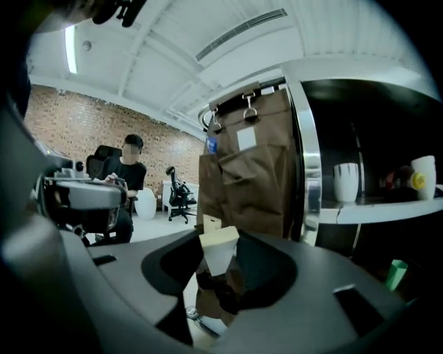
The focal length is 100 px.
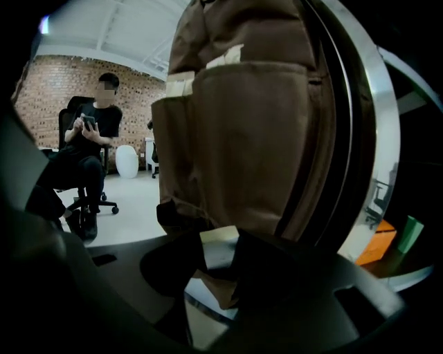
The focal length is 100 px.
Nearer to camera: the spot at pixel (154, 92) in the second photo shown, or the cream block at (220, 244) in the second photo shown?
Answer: The cream block at (220, 244) in the second photo shown
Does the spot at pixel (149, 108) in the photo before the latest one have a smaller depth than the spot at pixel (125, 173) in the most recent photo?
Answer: No
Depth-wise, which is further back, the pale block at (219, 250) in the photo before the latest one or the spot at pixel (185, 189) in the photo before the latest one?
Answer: The spot at pixel (185, 189) in the photo before the latest one
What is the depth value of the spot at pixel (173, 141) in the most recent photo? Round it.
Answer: 15 cm
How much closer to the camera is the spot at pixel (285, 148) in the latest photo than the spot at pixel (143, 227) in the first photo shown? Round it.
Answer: 143 cm
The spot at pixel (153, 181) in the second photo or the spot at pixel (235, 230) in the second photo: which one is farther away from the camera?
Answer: The spot at pixel (153, 181) in the second photo
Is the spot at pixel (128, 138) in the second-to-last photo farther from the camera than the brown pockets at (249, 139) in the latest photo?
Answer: Yes
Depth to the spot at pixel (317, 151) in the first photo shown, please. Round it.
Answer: 12 cm
